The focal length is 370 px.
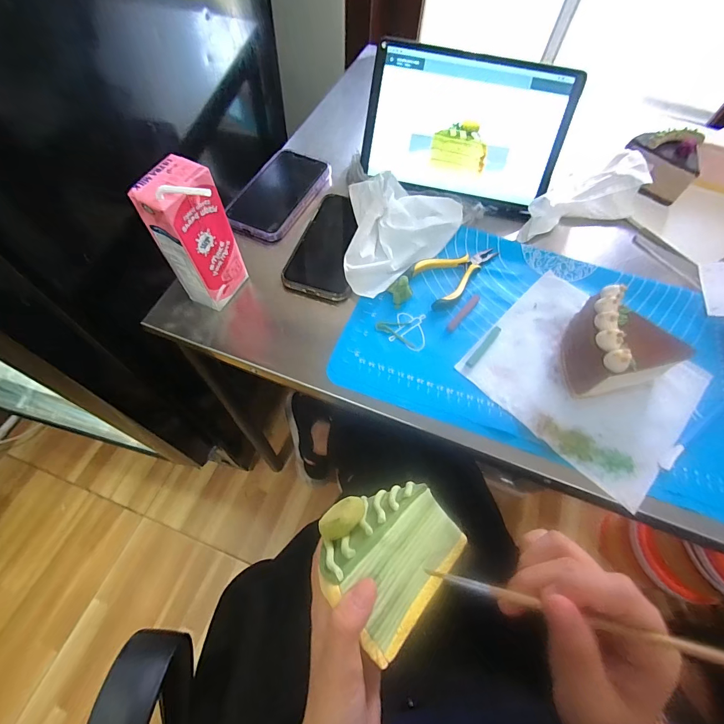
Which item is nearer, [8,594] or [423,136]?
[423,136]

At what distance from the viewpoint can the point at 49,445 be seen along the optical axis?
103.0 centimetres

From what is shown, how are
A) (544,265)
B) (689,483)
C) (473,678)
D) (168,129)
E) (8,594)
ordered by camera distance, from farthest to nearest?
(8,594), (168,129), (544,265), (689,483), (473,678)

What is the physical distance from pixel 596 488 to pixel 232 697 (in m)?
0.495

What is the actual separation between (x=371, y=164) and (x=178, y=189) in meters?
0.298

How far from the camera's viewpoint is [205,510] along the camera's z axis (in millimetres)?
967

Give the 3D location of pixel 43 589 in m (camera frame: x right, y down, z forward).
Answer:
(-0.744, 0.532, 0.861)

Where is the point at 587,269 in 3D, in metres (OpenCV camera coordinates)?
(0.268, -0.109, 0.436)

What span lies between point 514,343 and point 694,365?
7.59 inches

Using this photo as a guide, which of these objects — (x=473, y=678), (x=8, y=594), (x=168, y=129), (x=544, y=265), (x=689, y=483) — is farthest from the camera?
(x=8, y=594)

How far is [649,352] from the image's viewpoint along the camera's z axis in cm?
34.3

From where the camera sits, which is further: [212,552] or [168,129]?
[212,552]

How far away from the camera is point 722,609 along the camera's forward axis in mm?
876

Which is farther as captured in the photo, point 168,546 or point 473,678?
point 168,546

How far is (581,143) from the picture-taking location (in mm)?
1775

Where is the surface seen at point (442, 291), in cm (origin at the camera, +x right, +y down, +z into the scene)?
(9.2, -8.0, 41.7)

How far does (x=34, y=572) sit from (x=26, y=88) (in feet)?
3.324

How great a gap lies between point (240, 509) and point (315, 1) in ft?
3.647

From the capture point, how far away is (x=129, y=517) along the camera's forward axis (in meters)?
0.953

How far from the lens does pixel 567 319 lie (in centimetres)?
39.9

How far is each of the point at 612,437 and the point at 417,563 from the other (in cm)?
23.7

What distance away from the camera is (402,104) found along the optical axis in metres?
0.453

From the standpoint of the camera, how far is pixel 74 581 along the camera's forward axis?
2.875 feet
